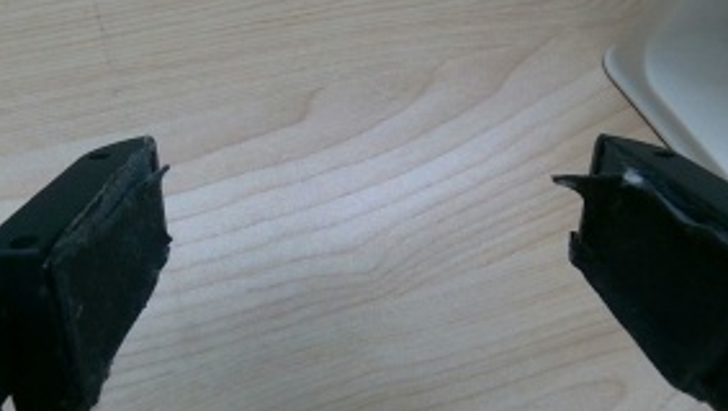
In this image, the depth of the spot at pixel [585, 147] is roughly 0.217 metres.
Of the spot at pixel [63, 55] and the spot at pixel [232, 263], the camera is farther from the spot at pixel [63, 55].
From where the picture was taken, the spot at pixel [343, 193] is about 0.191 metres away.
From where the picture was taken, the spot at pixel [204, 178] is about 0.185 metres away.
The 3D distance between the spot at pixel [204, 178] and the spot at pixel [232, 263] comes to 0.033 metres.
Looking at the spot at pixel [659, 391] and the spot at pixel [711, 396], the one further back is the spot at pixel [659, 391].
A string stretched from the spot at pixel [585, 147] to the spot at pixel [659, 391] would measure 0.090 metres.
